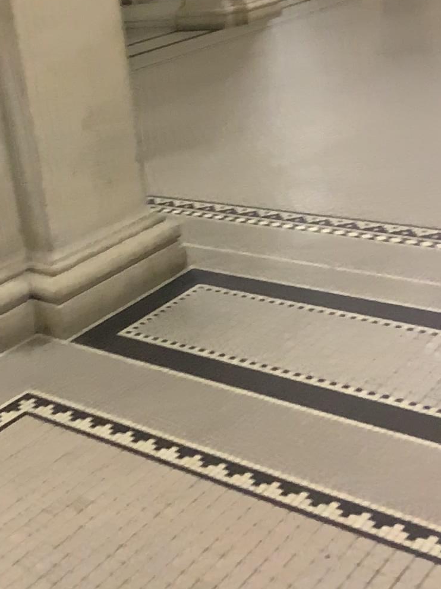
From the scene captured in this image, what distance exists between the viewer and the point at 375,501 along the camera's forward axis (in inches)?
91.0

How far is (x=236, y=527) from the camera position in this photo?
226 centimetres

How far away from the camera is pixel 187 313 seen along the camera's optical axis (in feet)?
11.1

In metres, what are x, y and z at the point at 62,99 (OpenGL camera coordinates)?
(-0.55, 0.69, -3.25)

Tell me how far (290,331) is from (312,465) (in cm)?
78

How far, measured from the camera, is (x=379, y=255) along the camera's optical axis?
12.3 ft

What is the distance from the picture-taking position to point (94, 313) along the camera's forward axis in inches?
135

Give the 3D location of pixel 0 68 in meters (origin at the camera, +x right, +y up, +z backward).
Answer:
(-0.74, 0.76, -3.08)

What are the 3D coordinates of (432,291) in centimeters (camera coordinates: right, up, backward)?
(74, 2, -338)

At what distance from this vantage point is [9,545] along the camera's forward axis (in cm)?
227

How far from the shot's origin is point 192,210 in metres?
4.43

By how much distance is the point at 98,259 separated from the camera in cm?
343

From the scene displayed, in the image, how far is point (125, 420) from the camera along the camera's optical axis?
9.06 ft
